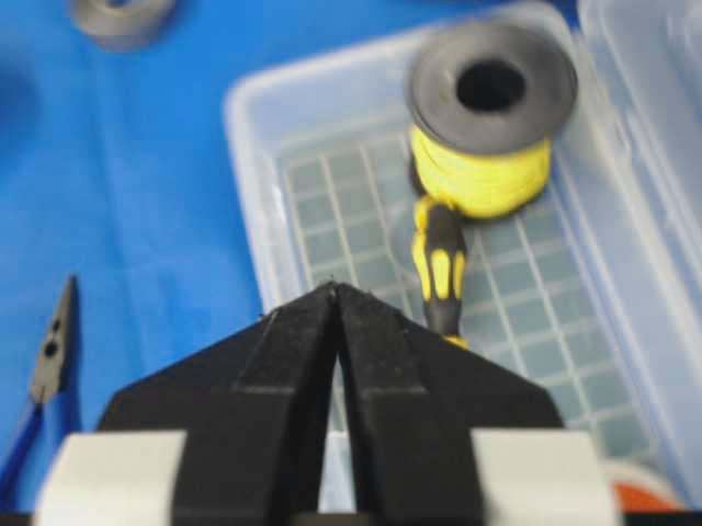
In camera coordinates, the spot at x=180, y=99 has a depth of 45.5 centimeters.
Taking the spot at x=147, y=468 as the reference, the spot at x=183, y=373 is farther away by 2.0 centimeters.
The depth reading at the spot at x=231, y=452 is 8.0 centimeters.
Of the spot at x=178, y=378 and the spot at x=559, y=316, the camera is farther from the spot at x=559, y=316.
